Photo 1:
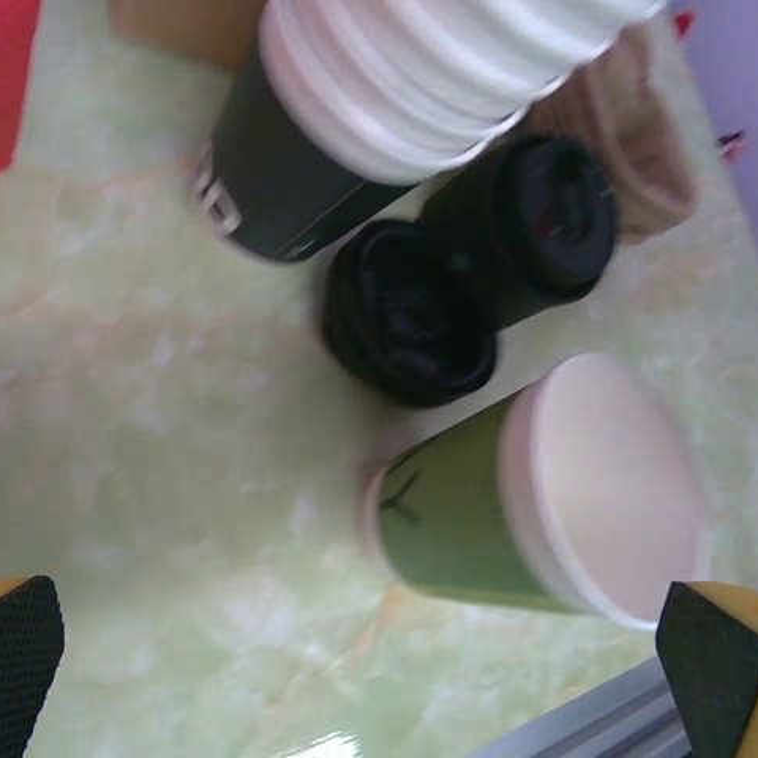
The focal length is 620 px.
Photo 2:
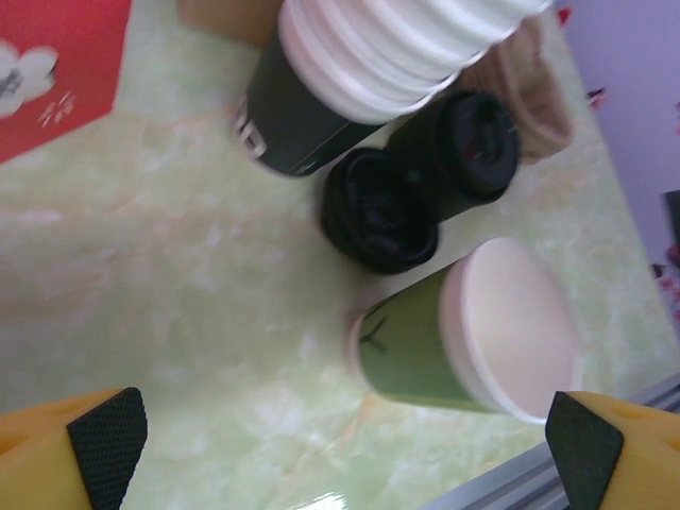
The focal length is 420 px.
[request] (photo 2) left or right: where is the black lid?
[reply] right
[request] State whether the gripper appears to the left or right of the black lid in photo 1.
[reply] left
